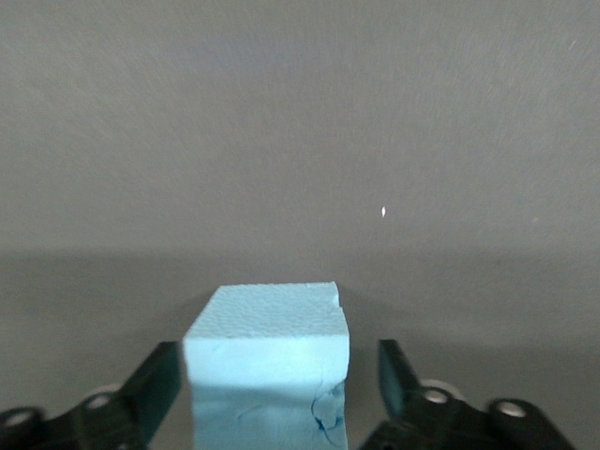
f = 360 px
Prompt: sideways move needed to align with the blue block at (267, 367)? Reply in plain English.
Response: Best guess: 0.2 centimeters left.

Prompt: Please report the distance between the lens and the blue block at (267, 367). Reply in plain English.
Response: It's about 13.0 centimeters away.

